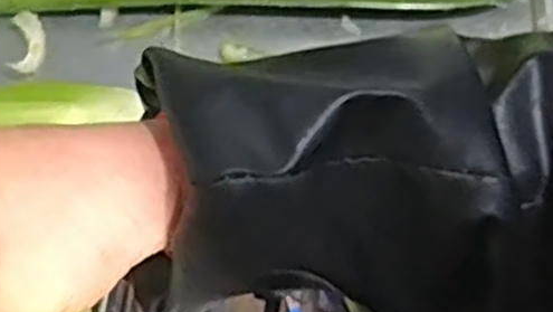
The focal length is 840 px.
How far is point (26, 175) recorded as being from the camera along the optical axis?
9.28 inches

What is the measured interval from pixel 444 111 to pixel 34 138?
0.407 ft

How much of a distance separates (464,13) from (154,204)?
0.375 metres

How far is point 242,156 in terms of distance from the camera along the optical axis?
238 mm

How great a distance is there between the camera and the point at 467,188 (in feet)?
0.862

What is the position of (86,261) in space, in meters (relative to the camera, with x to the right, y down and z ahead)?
(-0.055, 0.030, 0.238)

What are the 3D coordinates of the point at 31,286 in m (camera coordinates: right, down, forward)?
(-0.068, 0.037, 0.230)

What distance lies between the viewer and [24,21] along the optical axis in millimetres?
526

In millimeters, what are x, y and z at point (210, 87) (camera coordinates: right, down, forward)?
(-20, -20, 251)

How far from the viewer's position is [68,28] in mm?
543

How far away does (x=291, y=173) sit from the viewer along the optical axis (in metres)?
0.242

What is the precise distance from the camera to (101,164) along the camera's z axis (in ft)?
0.801

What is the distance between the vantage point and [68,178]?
23.9 cm

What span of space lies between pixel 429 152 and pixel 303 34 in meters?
0.311

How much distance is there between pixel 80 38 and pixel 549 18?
1.044 ft

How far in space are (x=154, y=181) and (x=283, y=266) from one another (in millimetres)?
46

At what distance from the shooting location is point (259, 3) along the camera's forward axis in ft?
1.801
